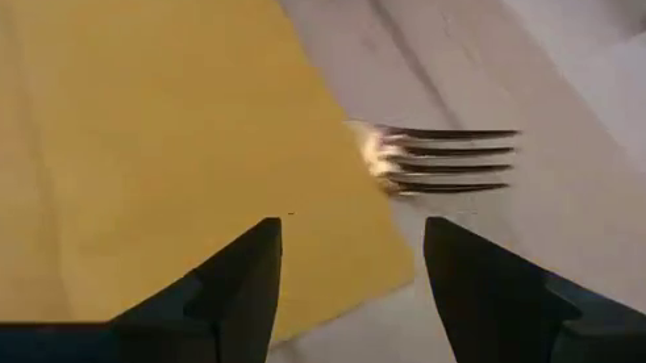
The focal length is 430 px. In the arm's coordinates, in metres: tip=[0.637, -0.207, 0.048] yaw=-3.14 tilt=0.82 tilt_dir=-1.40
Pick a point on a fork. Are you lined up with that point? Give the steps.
Fork: at (441, 162)
Going straight down, the gripper lands at: (361, 265)
Offset right in the picture ≈ 0.031 m
Offset up in the picture ≈ 0.036 m
Picture right, in the arm's axes = (cos(yaw), sin(yaw)) = (cos(-3.14), sin(-3.14)) = (-1.000, -0.002)
Picture up, in the arm's axes = (-sin(yaw), cos(yaw)) = (0.002, -1.000)
Move = offset right × picture right + offset up × picture up = 0.031 × (-1.000, -0.002) + 0.036 × (0.002, -1.000) = (-0.031, -0.036) m
New position = tip + move = (0.637, -0.207) + (-0.031, -0.036) = (0.606, -0.243) m
Distance to move = √((-0.031)² + (-0.036)²) = 0.048 m
Lined up (within 0.02 m)? 0.048 ≥ 0.02, so no
